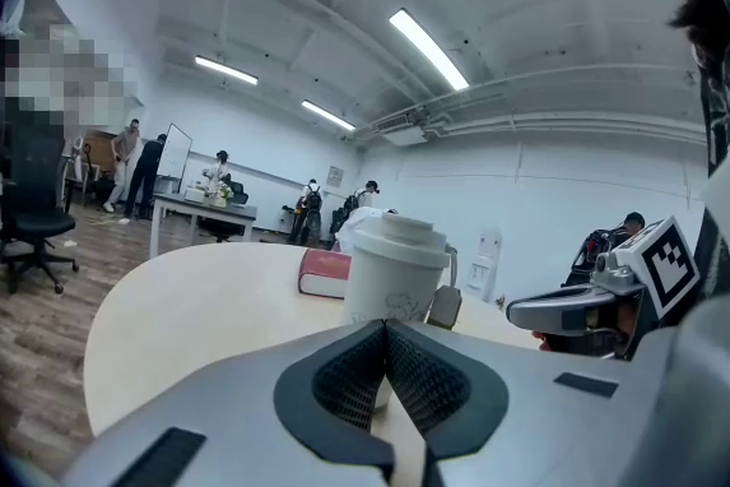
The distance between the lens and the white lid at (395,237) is 5.7 in.
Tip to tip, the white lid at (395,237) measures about 2.7 in.
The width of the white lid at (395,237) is 1.3 in.
